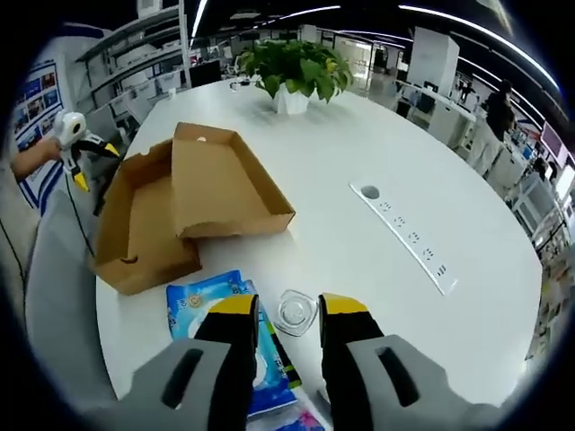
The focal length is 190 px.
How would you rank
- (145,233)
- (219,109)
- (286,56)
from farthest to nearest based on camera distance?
(219,109), (286,56), (145,233)

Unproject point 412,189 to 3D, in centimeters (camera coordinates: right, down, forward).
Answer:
(28.6, -5.3, 36.7)

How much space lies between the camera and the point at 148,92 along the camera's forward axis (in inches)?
55.56

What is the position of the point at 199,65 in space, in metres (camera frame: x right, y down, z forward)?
(-1.206, -2.005, 1.785)

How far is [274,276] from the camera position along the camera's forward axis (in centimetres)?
25.0

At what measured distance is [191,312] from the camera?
0.18 metres

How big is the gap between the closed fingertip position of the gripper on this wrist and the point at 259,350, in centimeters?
10.4

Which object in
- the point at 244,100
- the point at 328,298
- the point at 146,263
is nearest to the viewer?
the point at 328,298

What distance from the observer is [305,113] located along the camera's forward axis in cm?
62.4

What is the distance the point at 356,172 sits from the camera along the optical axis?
39.5 cm

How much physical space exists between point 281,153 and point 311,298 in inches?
13.13

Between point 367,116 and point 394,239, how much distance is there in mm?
575

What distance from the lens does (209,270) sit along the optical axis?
9.91 inches

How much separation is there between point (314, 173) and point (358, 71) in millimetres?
6189

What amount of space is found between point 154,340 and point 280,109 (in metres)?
0.72

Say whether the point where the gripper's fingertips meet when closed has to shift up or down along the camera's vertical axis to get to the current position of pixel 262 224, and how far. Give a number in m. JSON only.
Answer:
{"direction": "up", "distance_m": 0.040}

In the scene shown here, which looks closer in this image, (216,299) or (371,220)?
(216,299)

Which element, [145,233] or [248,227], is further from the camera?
[145,233]

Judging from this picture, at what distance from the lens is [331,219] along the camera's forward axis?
12.32 inches

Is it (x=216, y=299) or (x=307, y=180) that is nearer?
(x=216, y=299)

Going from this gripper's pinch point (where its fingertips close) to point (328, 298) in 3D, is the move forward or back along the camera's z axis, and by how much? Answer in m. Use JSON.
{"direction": "back", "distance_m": 0.035}

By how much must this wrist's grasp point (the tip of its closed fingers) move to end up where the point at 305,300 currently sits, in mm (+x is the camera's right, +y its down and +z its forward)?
(10, 59, 99)

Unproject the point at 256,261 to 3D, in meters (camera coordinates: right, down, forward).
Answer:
(-0.046, 0.072, 0.264)

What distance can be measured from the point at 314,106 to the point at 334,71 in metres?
0.23

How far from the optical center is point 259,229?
24.8 centimetres

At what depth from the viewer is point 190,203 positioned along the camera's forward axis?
23.2 centimetres

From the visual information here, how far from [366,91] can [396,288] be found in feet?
16.94
